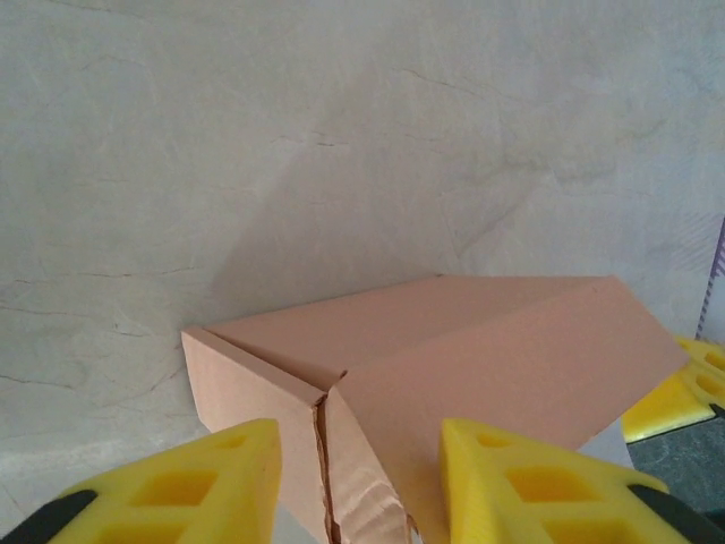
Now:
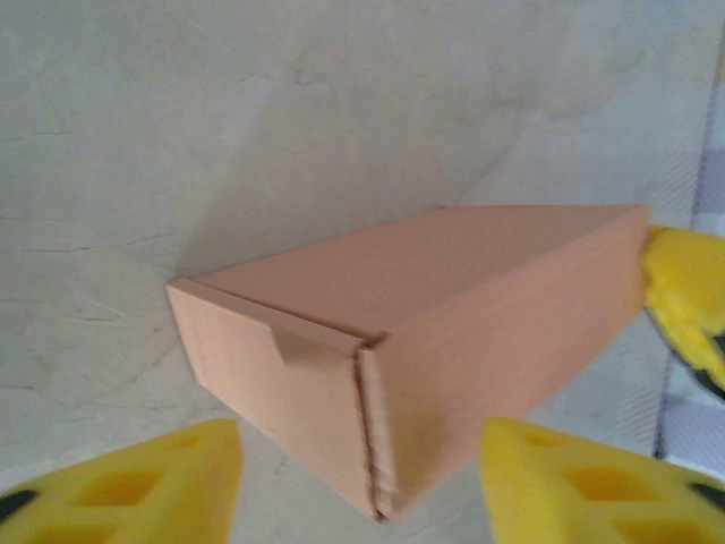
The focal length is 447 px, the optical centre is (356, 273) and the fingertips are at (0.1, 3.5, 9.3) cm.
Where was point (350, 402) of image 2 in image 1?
[313, 444]
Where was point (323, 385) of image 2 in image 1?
[294, 429]
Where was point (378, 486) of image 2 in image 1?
[333, 519]
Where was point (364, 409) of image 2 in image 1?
[323, 449]
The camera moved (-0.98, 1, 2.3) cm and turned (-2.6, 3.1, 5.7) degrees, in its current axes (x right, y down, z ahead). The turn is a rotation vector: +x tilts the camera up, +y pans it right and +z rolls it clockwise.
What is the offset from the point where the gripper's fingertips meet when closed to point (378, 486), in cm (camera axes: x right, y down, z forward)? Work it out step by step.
Same point in image 1: (333, 519)
Lens distortion: small
Corrected for the turn = (333, 519) rotated by (2.6, -3.1, -5.7) degrees = (333, 496)
Parallax in x = 333 - 378 = -45 px
Pixels from centre = 333 - 356 = -23 px
Depth = (focal length * move right - pixels from centre * move ahead) / parallax = (447 * (-0.98) - (-23) * 2.3) / (-45) = (-438.06 - (-52.9)) / (-45) = -385.16 / (-45) = 8.6 cm
Right of the camera = (x - centre x) * depth / focal length = (378 - 356) * 8.6 / 447 = 0.4 cm
Down from the camera = (y - centre y) * depth / focal length = (486 - 273) * 8.6 / 447 = 4.1 cm
From the fingertips = (right, down, depth) - fingertips = (0.4, 4.1, 8.6) - (0.1, 3.5, 9.3) = (0.3, 0.6, -0.7) cm
If I closed now, would that point be between the fingertips? yes
